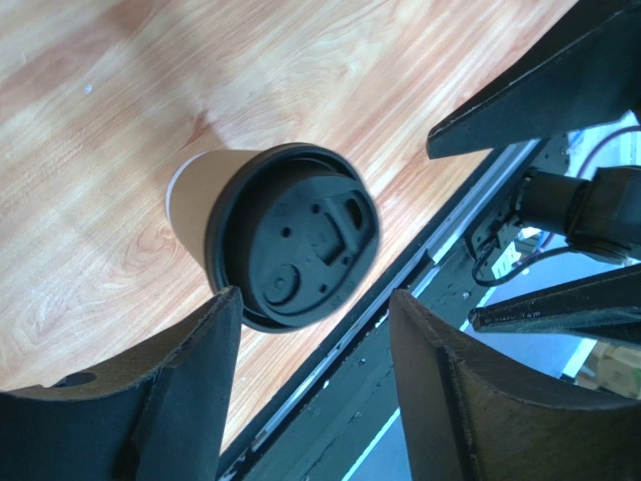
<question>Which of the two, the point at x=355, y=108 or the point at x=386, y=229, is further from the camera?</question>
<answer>The point at x=386, y=229.</answer>
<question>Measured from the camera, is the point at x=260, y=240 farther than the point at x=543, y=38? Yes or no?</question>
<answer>Yes.</answer>
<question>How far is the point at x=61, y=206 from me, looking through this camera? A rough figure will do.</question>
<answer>About 216 millimetres.</answer>
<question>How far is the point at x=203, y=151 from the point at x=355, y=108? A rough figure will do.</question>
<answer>About 122 millimetres.</answer>
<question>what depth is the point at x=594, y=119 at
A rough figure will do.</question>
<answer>About 158 millimetres.</answer>
